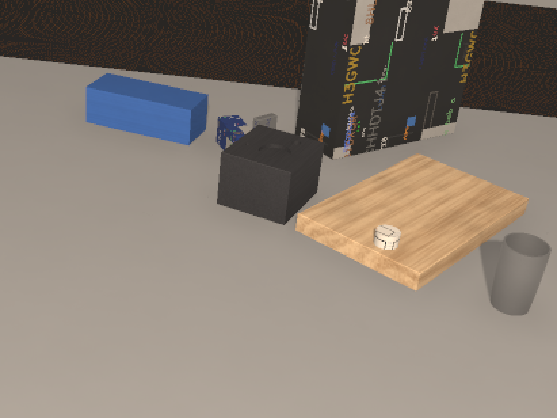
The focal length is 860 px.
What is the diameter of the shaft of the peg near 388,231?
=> 2.0 centimeters.
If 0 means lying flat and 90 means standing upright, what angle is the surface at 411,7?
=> 90 deg.
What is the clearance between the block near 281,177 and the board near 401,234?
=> 1.2 centimeters.
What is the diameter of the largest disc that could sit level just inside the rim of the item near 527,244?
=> 3.3 centimeters.
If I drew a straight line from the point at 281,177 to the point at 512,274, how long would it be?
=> 20.7 centimeters.
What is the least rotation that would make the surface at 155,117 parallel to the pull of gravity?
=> 0 deg.
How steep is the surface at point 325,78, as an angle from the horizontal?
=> 90 deg.
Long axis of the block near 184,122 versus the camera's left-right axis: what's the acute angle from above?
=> 17 deg.
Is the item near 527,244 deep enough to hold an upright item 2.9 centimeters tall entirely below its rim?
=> Yes.
